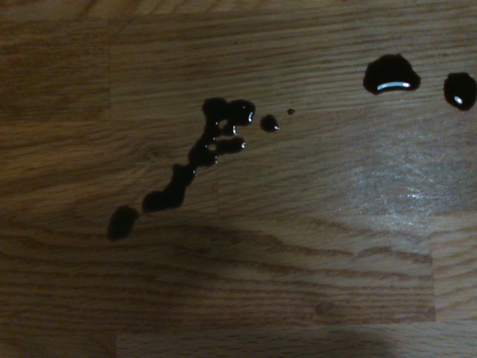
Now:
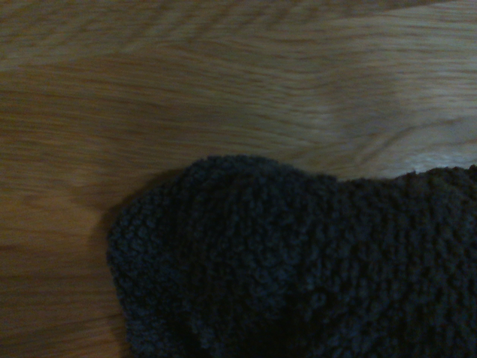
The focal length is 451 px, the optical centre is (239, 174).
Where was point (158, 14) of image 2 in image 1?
out of view
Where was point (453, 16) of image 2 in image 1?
out of view
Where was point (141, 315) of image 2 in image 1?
out of view
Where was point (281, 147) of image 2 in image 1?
out of view
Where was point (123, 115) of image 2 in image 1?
out of view
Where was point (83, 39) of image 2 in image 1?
out of view
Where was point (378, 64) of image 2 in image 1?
out of view
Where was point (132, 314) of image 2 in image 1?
out of view
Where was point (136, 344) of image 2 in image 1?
out of view
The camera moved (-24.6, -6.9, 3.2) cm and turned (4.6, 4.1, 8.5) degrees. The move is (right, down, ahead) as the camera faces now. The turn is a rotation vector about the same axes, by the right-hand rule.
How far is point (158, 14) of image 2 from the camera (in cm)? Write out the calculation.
Same point in image 1: out of view, so can't triangulate
Depth by eye ~ 17.3 cm
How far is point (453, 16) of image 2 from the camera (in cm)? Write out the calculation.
Same point in image 1: out of view, so can't triangulate
Depth by eye ~ 18.1 cm
